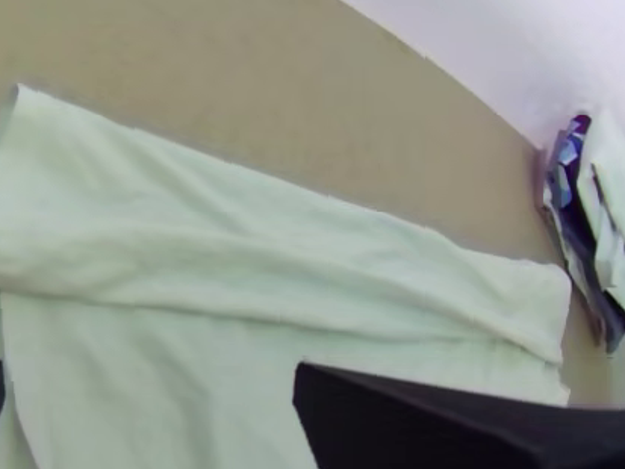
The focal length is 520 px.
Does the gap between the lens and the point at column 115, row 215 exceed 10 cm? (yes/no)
Yes.
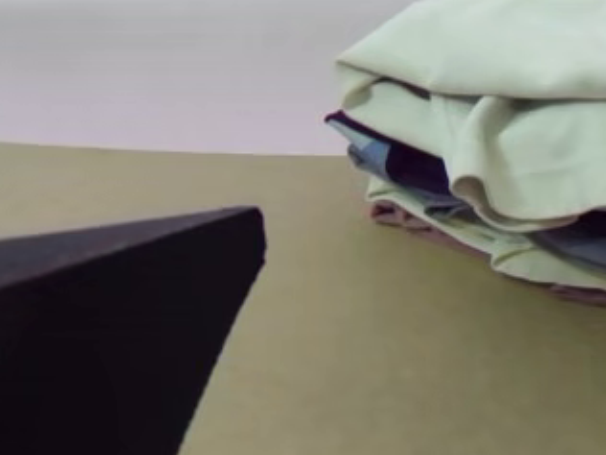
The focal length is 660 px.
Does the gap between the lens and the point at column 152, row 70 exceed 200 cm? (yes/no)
No.
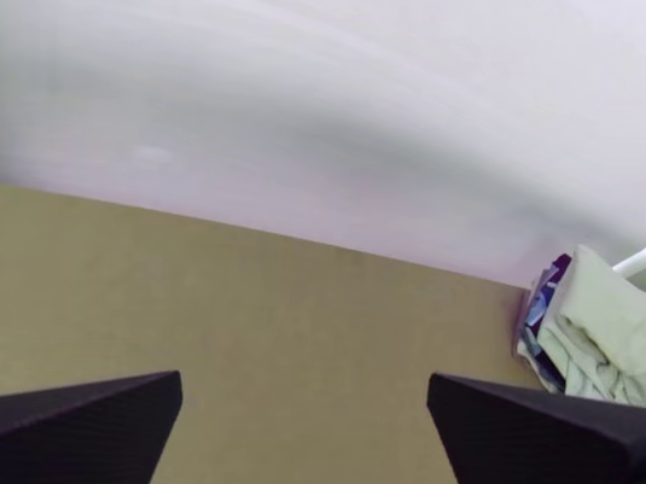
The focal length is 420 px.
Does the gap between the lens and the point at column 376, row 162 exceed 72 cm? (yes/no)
No.
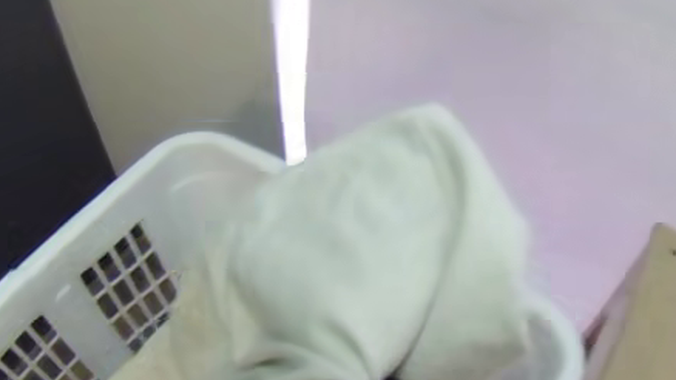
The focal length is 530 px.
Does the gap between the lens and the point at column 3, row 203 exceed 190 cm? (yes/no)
No.
